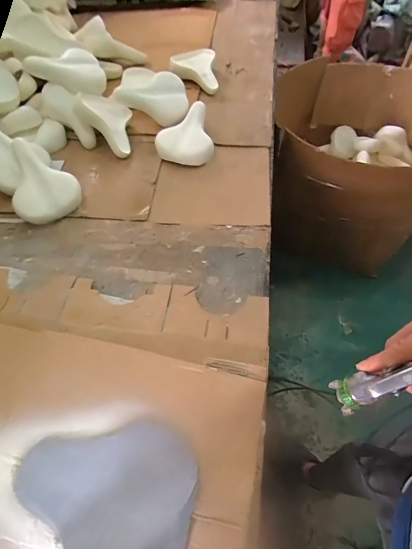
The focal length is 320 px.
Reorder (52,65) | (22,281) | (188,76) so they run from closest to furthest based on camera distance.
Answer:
1. (22,281)
2. (52,65)
3. (188,76)

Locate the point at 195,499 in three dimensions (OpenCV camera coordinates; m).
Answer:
(-0.018, 0.385, 0.545)

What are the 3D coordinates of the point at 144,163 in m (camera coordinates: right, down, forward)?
(-0.213, -0.380, 1.097)

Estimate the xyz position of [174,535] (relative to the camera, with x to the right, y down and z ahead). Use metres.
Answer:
(-0.050, 0.418, 0.511)

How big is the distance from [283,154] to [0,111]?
1063 mm

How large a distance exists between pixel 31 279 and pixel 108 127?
1.921ft

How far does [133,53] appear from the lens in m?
1.439

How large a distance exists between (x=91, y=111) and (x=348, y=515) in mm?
1700

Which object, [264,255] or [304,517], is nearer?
[264,255]

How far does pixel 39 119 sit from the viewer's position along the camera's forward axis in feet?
3.829

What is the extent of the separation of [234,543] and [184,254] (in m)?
0.608

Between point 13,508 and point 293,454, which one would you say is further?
point 293,454

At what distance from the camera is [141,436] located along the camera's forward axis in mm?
588

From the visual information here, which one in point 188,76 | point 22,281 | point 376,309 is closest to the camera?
point 22,281

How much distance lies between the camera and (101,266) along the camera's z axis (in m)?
0.849

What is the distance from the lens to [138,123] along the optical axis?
119.3 cm

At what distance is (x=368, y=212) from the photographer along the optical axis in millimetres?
1344

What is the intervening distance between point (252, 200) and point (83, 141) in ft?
2.143

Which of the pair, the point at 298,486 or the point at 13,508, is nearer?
the point at 13,508

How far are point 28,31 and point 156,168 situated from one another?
77.1 centimetres

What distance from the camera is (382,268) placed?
170.1cm

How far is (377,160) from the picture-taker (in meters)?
1.745

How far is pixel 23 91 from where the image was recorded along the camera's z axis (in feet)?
4.063
